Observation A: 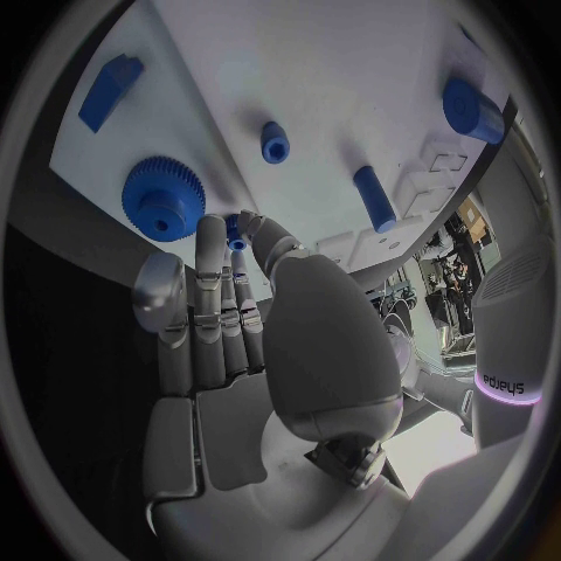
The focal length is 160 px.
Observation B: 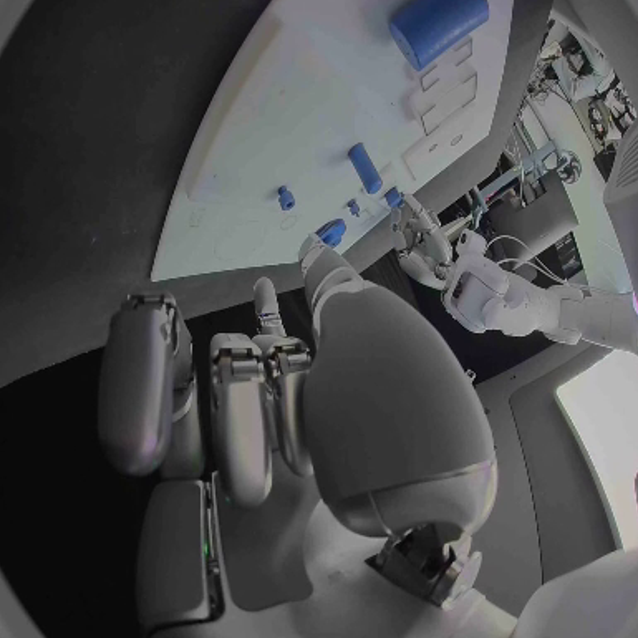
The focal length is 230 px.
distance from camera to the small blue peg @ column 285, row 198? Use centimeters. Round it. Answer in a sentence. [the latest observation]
In camera coordinates, the small blue peg @ column 285, row 198 has a depth of 17 centimetres.
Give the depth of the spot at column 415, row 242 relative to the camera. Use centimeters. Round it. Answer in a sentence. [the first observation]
The distance between the lens and the spot at column 415, row 242 is 28 centimetres.
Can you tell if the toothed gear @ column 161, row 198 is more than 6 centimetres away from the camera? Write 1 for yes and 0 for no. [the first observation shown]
1
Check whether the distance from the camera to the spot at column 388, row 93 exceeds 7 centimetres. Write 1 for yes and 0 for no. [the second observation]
1
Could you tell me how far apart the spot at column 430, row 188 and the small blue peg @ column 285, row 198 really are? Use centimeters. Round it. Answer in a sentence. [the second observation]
As the crow flies, the spot at column 430, row 188 to the small blue peg @ column 285, row 198 is 38 centimetres.
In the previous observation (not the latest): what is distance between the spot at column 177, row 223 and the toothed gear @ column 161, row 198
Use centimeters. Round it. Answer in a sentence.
The direct distance between the spot at column 177, row 223 and the toothed gear @ column 161, row 198 works out to 2 centimetres.
